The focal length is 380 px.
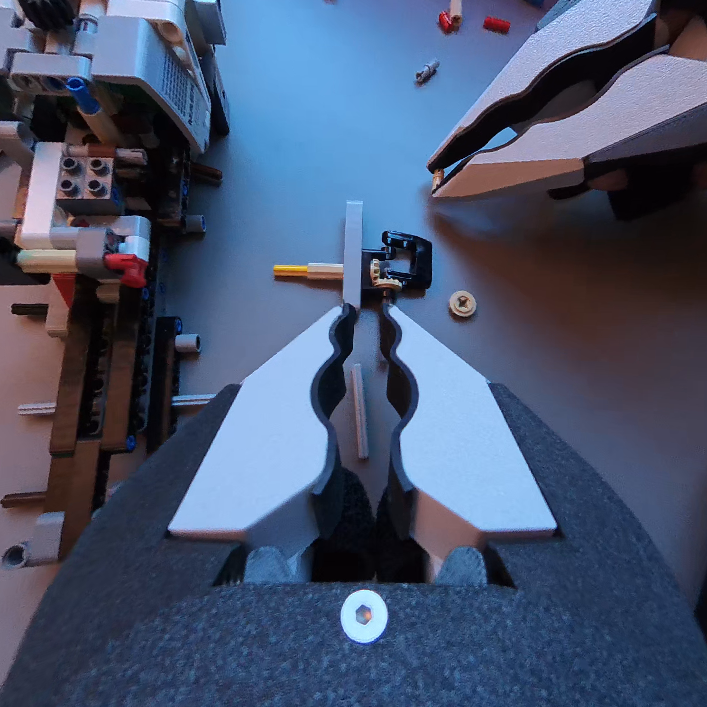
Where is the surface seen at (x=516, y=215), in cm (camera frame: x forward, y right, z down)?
(19.5, 8.6, -7.3)

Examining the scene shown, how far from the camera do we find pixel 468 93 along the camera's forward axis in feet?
0.699

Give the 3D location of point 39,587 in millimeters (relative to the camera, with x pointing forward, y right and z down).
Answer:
(140, -109, 81)

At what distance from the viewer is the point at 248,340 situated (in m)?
0.168

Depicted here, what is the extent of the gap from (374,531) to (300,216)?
14.4cm

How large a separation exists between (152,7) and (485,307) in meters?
0.167

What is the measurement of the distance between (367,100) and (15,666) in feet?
0.794

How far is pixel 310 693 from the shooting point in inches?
1.72

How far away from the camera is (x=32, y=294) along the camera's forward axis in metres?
0.166

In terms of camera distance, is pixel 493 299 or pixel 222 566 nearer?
pixel 222 566

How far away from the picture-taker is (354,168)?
0.194m

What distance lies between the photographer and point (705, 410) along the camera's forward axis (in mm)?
175

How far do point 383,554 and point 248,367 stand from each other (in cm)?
9.3

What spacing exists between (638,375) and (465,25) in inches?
8.86

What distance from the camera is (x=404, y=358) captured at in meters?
0.105

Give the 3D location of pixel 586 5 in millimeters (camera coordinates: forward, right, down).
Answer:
(143, 91, -136)

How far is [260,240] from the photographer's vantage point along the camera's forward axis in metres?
0.180

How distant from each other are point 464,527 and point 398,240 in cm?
13.9

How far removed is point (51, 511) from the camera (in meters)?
0.127

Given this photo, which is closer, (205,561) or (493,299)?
(205,561)
